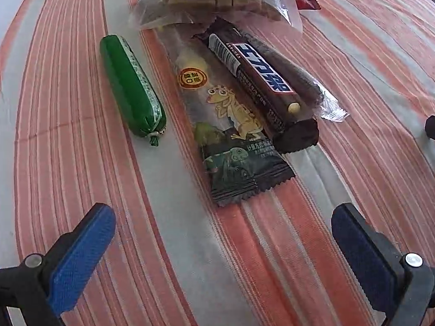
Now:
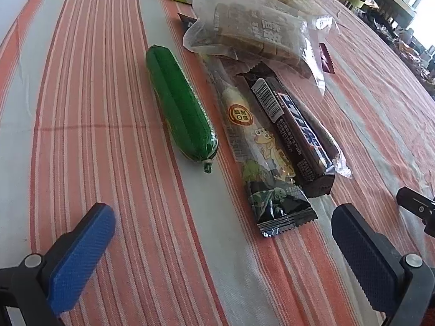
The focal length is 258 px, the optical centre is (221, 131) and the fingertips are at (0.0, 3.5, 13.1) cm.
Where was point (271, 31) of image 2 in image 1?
out of view
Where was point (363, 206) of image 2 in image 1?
[368, 152]
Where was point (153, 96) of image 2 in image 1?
[108, 83]
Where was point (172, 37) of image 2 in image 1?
[131, 21]
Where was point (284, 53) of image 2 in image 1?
[240, 1]
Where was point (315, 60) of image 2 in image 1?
out of view
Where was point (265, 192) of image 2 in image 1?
[219, 155]
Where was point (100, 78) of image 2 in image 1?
[66, 80]
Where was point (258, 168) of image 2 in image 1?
[209, 130]
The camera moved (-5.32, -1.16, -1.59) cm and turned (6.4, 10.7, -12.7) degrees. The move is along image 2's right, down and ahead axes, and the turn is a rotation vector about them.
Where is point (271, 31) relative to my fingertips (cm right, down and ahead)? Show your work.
In image 1: out of view, so can't triangulate
Estimated depth ≈ 21.0 cm
Right of the camera ≈ 4.3 cm
Down from the camera ≈ -8.8 cm
Offset = (right, down, depth) - fingertips = (4.3, -8.8, 21.0) - (0.0, 3.5, 13.1) = (4.3, -12.3, 7.9) cm
Would closing now pinch that exact spot? no
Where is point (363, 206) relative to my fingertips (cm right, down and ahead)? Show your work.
In image 1: (368, 152)
Lens distortion: too large to triangulate
Estimated depth ≈ 17.7 cm
Right of the camera ≈ 11.4 cm
Down from the camera ≈ 6.1 cm
Offset = (right, down, depth) - fingertips = (11.4, 6.1, 17.7) - (0.0, 3.5, 13.1) = (11.4, 2.6, 4.6) cm
Would closing now pinch that exact spot? no
